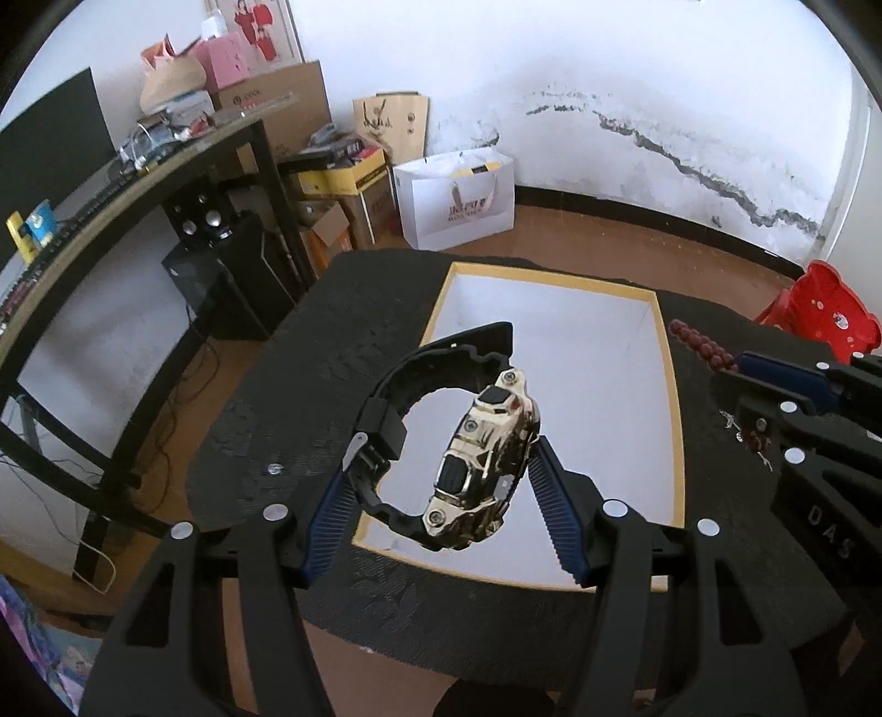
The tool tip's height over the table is 21.7 centimeters.
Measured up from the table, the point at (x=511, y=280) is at 9.3 centimeters.
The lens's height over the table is 34.1 centimeters.
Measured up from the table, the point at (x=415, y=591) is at 0.0 centimeters.
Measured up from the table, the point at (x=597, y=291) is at 9.7 centimeters.
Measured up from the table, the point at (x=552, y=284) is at 9.5 centimeters.
